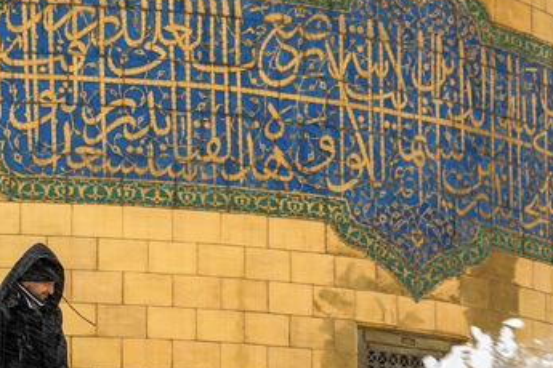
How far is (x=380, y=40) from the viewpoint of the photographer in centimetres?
1605

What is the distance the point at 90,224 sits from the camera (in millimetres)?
14692

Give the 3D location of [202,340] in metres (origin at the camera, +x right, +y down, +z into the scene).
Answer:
(-0.27, 0.58, 14.83)

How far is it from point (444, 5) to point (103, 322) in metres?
2.65

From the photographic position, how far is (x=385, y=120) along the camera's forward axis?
15916mm

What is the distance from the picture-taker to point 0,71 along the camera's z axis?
1489cm

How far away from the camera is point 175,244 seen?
14.9 metres

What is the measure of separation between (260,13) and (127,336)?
5.22ft

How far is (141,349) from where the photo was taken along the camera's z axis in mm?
14654

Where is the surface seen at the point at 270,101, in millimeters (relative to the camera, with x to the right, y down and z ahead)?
(-25, -317, 15430)

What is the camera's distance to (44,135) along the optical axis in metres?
14.8

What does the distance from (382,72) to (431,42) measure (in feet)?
1.53

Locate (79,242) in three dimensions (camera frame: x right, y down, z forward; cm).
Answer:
(-72, 21, 1463)

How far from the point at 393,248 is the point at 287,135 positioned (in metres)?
0.72

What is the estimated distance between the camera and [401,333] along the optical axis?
1575 cm

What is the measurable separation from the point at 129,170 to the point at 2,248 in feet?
2.16

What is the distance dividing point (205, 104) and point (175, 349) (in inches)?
40.4

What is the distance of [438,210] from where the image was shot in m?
16.2
